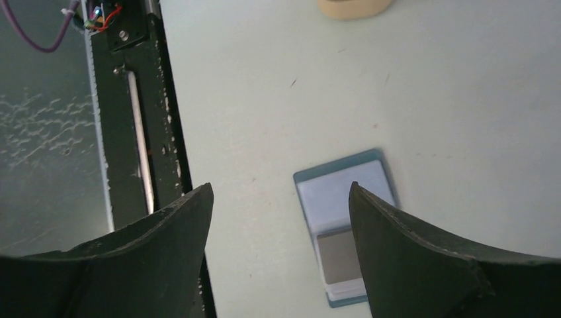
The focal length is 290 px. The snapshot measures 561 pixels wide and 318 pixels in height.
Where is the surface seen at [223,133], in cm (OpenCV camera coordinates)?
(-7.9, -3.4, 38.4)

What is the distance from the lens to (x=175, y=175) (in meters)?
0.393

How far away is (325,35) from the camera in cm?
36.4

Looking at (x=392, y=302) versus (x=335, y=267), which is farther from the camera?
(x=335, y=267)

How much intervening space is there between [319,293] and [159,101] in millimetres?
339

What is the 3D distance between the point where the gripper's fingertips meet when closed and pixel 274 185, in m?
0.208

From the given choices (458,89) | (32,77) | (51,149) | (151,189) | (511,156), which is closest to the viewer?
(511,156)

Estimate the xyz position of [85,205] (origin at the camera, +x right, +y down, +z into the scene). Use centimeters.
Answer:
(-29.5, 7.0, 42.2)

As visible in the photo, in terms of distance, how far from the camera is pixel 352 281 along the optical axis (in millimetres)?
303

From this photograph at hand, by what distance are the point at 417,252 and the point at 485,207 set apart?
0.285 metres

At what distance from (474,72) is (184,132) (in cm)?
36.6

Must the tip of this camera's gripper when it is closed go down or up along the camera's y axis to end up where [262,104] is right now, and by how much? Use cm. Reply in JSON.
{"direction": "up", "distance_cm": 8.9}

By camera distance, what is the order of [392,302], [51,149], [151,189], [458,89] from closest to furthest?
1. [392,302]
2. [458,89]
3. [151,189]
4. [51,149]

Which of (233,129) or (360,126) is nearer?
(360,126)

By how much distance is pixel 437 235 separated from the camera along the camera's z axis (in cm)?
8.3

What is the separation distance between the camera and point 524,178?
11.42 inches

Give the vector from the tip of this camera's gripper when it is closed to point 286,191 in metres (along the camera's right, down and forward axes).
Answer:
(0.005, 0.022, 0.203)

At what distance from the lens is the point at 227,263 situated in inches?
14.18

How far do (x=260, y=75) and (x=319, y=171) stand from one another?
0.502 feet

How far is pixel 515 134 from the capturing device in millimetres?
297

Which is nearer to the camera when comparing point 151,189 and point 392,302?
point 392,302

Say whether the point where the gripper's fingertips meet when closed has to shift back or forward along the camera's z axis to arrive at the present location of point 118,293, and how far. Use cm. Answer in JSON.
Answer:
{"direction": "back", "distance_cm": 8.7}

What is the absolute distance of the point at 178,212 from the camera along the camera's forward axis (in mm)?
101

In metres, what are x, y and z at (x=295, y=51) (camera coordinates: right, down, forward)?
(0.016, -0.140, 0.372)

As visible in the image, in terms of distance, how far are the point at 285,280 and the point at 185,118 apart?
0.253 meters

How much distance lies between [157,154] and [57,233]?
0.679 ft

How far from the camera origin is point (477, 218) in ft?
0.971
